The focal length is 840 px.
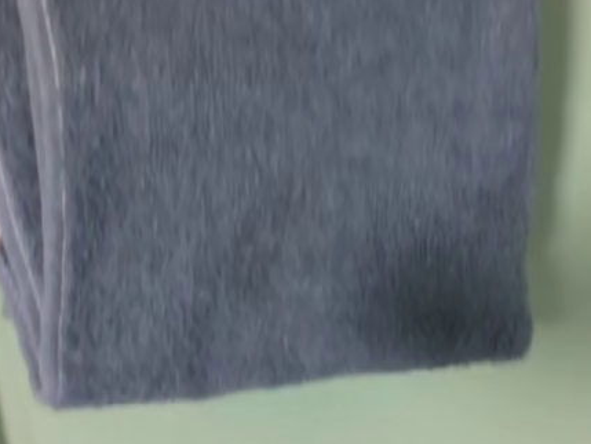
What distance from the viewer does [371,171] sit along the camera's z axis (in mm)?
238

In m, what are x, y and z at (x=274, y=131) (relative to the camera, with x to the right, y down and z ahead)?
(-0.006, -0.025, 0.232)

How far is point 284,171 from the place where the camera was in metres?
0.235

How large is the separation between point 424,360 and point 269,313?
5.0 cm

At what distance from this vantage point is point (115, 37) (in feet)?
0.730

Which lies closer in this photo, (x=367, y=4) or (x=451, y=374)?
(x=367, y=4)

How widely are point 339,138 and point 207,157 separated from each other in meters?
0.037

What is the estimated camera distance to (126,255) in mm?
235

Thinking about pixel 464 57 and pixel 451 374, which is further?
pixel 451 374

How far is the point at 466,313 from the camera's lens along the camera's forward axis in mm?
251

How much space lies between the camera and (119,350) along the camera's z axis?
238 millimetres

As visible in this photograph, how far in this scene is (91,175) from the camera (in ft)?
0.754

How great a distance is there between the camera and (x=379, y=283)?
24.6 cm

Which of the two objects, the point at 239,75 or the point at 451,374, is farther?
the point at 451,374

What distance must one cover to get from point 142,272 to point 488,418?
13.9 centimetres

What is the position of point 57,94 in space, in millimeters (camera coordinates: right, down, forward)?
(-64, -34, 225)

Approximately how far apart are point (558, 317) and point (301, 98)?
0.411 feet

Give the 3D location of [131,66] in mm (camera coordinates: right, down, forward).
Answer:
(-43, -41, 224)

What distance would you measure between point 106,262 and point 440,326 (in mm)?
99

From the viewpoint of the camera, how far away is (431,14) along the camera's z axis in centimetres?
23.0

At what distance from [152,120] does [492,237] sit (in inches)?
4.06
